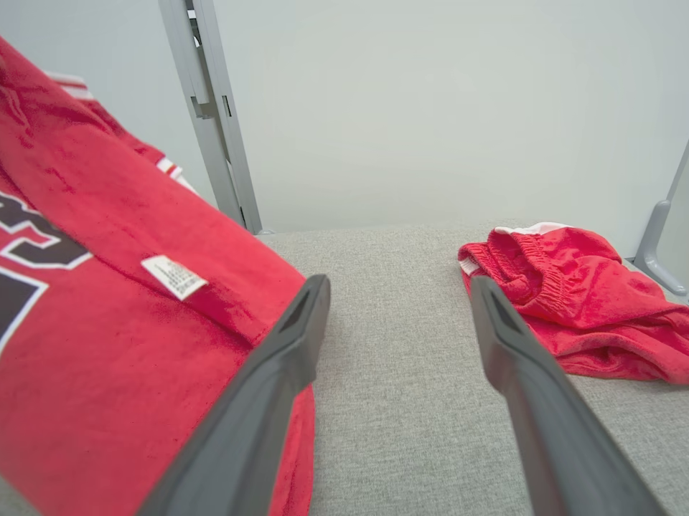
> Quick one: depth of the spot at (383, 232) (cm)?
43.5 cm
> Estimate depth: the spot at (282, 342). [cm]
8.2 cm
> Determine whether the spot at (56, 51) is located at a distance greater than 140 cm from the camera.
no
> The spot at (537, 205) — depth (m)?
0.765 m
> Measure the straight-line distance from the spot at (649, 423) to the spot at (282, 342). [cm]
24.5 cm
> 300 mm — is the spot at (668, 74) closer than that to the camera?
no
